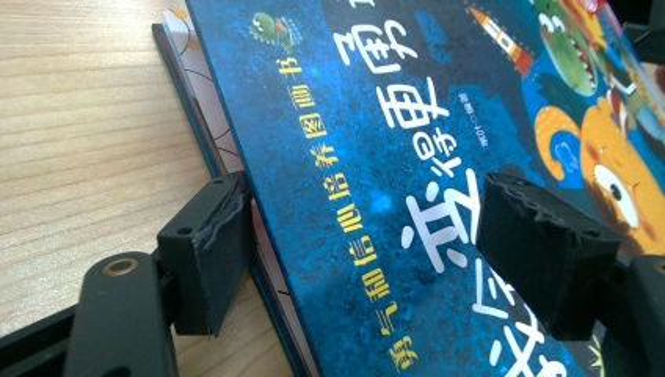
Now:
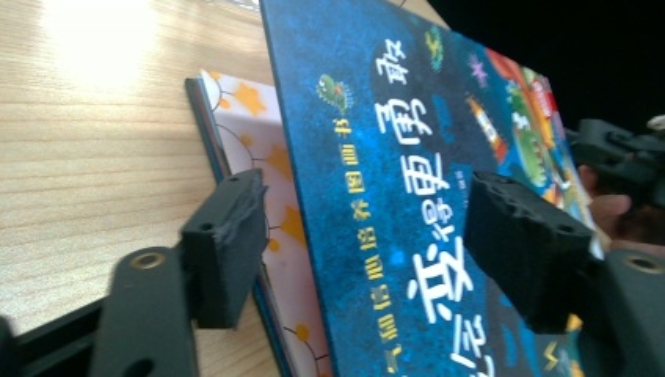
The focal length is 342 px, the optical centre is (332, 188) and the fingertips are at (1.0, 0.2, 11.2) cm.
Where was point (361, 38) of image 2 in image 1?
out of view
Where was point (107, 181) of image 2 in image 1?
[48, 137]
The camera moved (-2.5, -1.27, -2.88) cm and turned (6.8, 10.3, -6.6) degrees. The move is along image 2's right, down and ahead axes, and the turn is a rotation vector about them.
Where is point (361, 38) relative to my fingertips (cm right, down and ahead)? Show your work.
Same point in image 1: out of view, so can't triangulate
Depth by eye ≈ 15.0 cm
Right of the camera = (x - centre x) * depth / focal length = (361 - 332) * 15.0 / 342 = 1.3 cm
Down from the camera = (y - centre y) * depth / focal length = (38 - 188) * 15.0 / 342 = -6.6 cm
Offset = (right, down, depth) - fingertips = (1.3, -6.6, 15.0) - (1.0, 0.2, 11.2) = (0.3, -6.8, 3.8) cm
Between the fingers? no
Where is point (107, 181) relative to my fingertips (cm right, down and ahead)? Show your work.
Same point in image 1: (48, 137)
Lens distortion: small
With the camera's turn undone = (48, 137) rotated by (-6.8, -10.3, 6.6) degrees = (-61, 131)
Disparity in x = -61 - 107 = -168 px
Pixels from centre = -61 - 332 = -393 px
Depth = (focal length * move right - pixels from centre * move ahead) / disparity = (342 * (-2.5) - (-393) * (-2.88)) / (-168) = (-855 - 1131.84) / (-168) = -1986.84 / (-168) = 11.8 cm
Right of the camera = (x - centre x) * depth / focal length = (107 - 332) * 11.8 / 342 = -7.8 cm
Down from the camera = (y - centre y) * depth / focal length = (181 - 188) * 11.8 / 342 = -0.2 cm
Offset = (right, down, depth) - fingertips = (-7.8, -0.2, 11.8) - (1.0, 0.2, 11.2) = (-8.8, -0.4, 0.6) cm
Between the fingers? no
